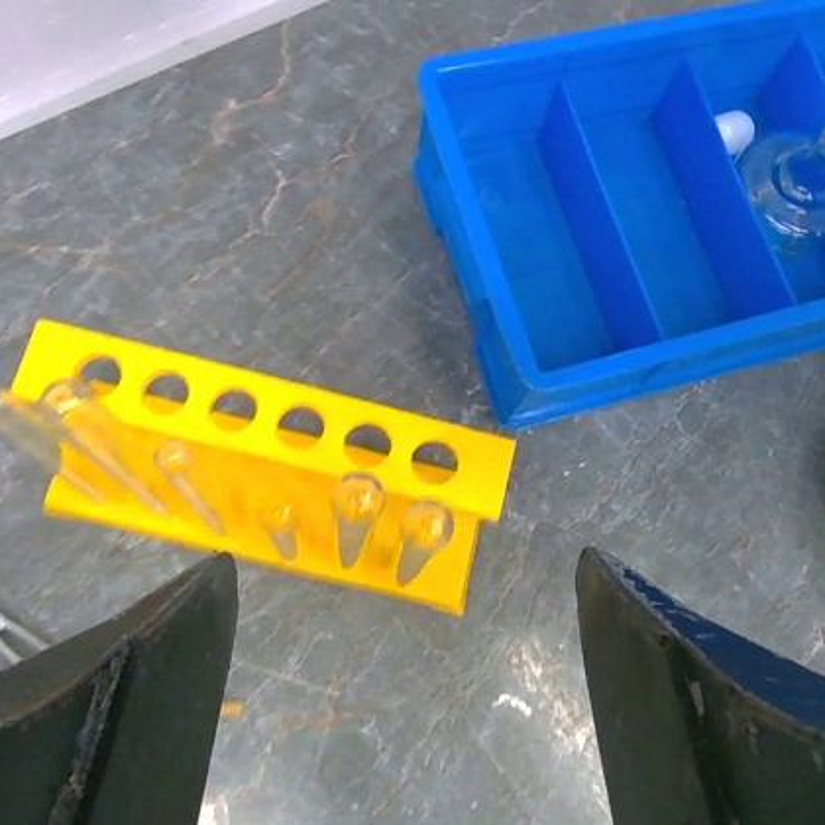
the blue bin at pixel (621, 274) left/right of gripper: right
